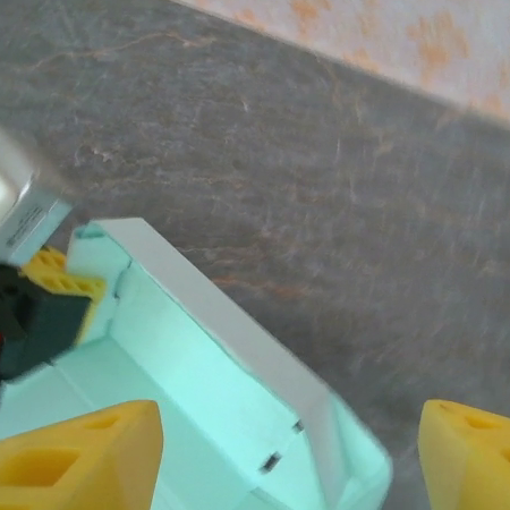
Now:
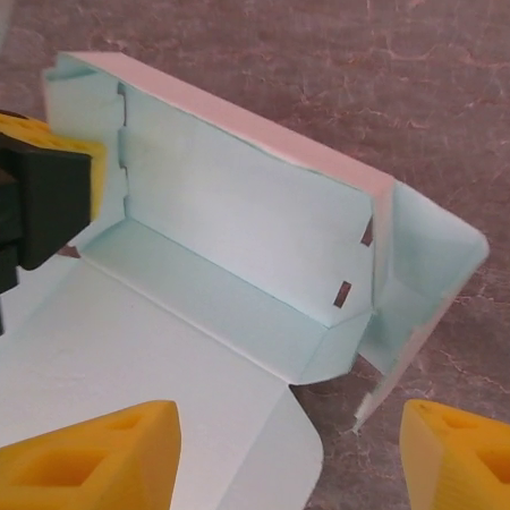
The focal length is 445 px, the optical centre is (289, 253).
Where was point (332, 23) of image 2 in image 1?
[303, 160]
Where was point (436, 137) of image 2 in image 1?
[385, 284]
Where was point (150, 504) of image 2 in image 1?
on the gripper
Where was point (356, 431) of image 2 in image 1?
out of view
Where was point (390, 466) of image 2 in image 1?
out of view
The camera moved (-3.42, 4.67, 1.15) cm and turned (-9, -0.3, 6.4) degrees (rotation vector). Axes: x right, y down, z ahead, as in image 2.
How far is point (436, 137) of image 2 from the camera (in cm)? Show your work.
In image 1: (385, 284)
Lens distortion: small
With the camera's turn undone = (385, 284) rotated by (9, 0.3, -6.4) degrees = (387, 203)
Disparity in y = 203 - 137 = 66 px
Pixels from centre = 203 - 253 = -50 px
Depth = (focal length * move down - pixels from centre * move ahead) / disparity = (445 * 4.67 - (-50) * 1.15) / 66 = (2078.15 - (-57.5)) / 66 = 2135.65 / 66 = 32.4 cm
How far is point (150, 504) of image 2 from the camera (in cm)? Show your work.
In image 1: it moves with the camera, so can't triangulate
Depth ≈ 7.7 cm
